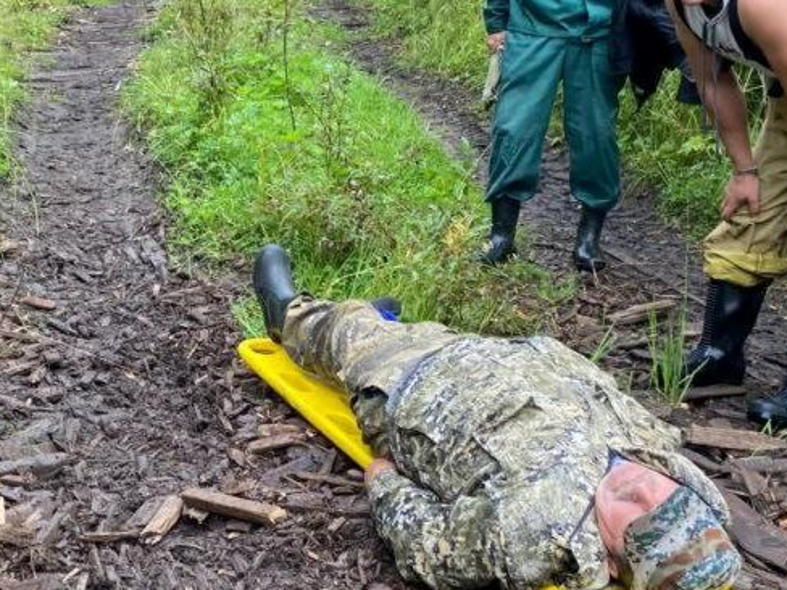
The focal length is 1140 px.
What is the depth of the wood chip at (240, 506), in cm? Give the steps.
Edges: (178, 494), (286, 519)
Actual span ≈ 34.5 cm
Span in the image = √((286 − 178)² + (519 − 494)²) = 111 px
Depth = focal length × actual span ÷ span in the image = 1140 × 34.5 ÷ 111 = 354.3 cm
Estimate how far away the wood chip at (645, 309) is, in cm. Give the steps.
Edges: (607, 322), (677, 302)
Actual span ≈ 32.0 cm
Span in the image = √((677 − 607)² + (322 − 302)²) = 73 px
Depth = focal length × actual span ÷ span in the image = 1140 × 32.0 ÷ 73 = 499.7 cm
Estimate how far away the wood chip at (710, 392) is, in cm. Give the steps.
Edges: (682, 395), (747, 389)
Actual span ≈ 24.6 cm
Span in the image = √((747 − 682)² + (395 − 389)²) = 65 px
Depth = focal length × actual span ÷ span in the image = 1140 × 24.6 ÷ 65 = 431.4 cm
